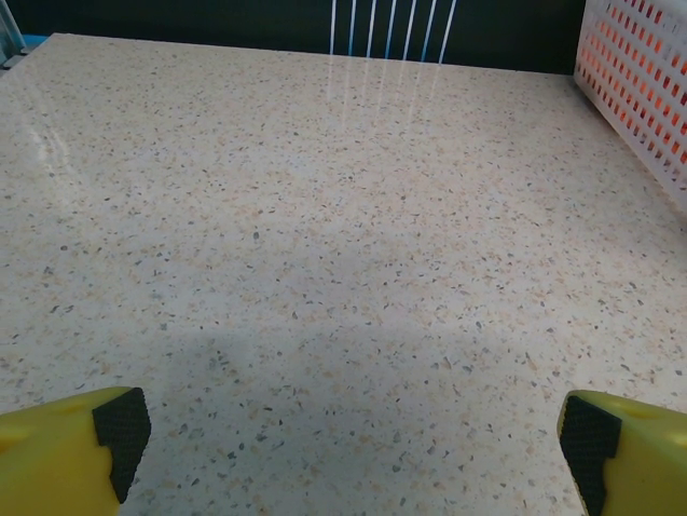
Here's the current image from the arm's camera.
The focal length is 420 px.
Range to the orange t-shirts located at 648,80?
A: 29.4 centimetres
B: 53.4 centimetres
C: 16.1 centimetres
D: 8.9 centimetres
A
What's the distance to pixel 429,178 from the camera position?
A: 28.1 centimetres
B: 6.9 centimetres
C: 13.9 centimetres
A
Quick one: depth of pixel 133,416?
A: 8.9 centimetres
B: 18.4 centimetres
A
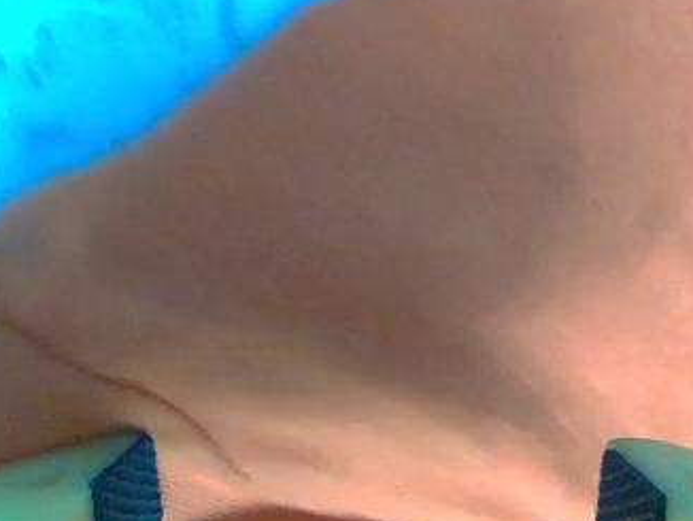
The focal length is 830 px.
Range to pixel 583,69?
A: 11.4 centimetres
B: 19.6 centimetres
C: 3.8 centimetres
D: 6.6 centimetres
A
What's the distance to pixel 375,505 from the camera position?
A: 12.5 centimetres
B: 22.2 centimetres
A
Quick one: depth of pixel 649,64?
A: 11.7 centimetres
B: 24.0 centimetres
A
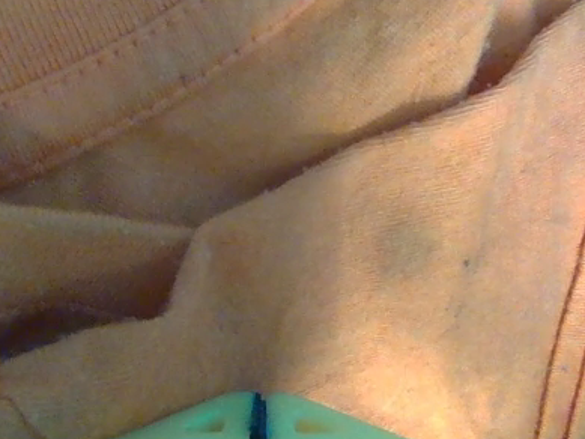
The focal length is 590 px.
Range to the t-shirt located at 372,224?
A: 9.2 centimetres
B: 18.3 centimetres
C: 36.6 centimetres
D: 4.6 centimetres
A
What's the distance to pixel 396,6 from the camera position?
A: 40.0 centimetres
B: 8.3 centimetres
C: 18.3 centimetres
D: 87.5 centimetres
B
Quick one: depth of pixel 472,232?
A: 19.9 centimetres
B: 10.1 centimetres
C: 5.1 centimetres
B
